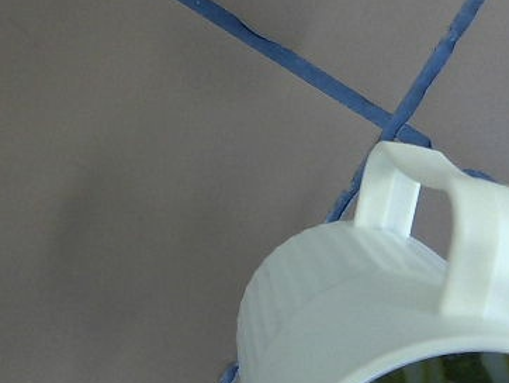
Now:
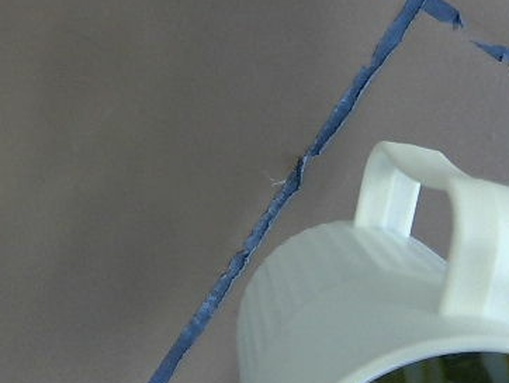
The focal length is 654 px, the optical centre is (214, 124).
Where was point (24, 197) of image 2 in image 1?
[26, 317]
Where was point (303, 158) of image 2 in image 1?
hidden
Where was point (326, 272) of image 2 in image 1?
moved
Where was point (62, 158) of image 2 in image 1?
[63, 280]
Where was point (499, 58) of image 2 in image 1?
hidden
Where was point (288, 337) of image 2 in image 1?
moved
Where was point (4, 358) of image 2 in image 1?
out of view
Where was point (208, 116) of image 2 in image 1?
[200, 238]
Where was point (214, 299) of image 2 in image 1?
out of view
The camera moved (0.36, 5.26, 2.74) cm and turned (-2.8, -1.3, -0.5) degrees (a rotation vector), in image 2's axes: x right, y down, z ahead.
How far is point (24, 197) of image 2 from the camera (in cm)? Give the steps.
Match in image 1: (26, 317)
Lens distortion: small
Corrected for the turn = (26, 317) rotated by (2.8, 1.3, 0.5) degrees = (43, 280)
Parallax in y = 280 − 197 = 83 px
Pixels from centre = 280 − 124 = 156 px
Depth = (focal length × move down − pixels from centre × move ahead) ÷ parallax = (654 × 5.26 − 156 × 2.74) ÷ 83 = (3440.04 − 427.44) ÷ 83 = 3012.6 ÷ 83 = 36.3 cm
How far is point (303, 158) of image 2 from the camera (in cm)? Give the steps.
Match in image 1: hidden, so can't triangulate
Estimated depth ≈ 36.4 cm
